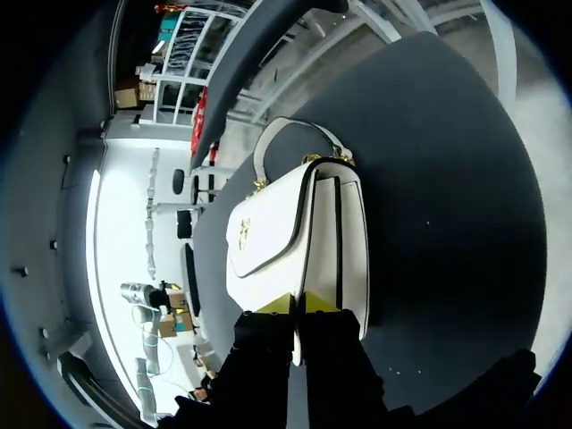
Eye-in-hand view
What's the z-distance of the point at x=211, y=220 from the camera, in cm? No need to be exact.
59 cm
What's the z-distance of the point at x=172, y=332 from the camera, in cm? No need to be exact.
200 cm
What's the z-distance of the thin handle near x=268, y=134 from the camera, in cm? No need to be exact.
27 cm
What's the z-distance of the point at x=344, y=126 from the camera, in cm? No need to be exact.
17 cm
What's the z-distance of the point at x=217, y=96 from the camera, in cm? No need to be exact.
72 cm
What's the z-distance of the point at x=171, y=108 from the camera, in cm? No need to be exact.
269 cm
